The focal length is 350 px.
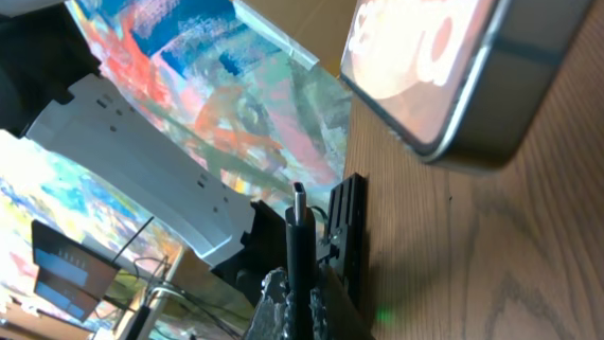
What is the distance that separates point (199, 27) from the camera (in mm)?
814

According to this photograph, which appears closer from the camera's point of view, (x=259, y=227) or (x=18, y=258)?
(x=259, y=227)

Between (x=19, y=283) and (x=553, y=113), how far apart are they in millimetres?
2838

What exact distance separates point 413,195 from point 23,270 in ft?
7.980

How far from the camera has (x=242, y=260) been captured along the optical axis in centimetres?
32.2

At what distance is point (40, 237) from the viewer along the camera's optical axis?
1.342 meters

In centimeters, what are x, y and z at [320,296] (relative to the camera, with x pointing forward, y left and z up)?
(7.6, -0.4, -2.8)

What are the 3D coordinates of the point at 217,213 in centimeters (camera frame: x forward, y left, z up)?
(31.3, 7.7, -4.0)

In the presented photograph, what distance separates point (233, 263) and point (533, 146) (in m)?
0.295

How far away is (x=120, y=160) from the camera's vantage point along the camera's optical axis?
0.886 ft

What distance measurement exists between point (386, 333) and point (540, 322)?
0.471 ft

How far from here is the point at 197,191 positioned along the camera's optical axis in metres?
0.306

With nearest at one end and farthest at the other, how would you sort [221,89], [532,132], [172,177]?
[172,177] < [532,132] < [221,89]

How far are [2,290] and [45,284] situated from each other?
1109mm

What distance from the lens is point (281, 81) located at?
34.34 inches

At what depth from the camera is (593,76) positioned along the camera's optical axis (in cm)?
30.2

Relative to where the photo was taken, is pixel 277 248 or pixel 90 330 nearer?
pixel 277 248

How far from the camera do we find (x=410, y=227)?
394mm

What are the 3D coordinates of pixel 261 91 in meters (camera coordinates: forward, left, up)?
(0.905, 0.108, 0.207)

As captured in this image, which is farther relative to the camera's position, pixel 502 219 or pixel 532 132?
pixel 532 132

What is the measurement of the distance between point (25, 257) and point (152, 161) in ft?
7.115

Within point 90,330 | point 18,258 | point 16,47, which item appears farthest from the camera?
point 90,330

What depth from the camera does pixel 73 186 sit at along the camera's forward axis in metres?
1.340
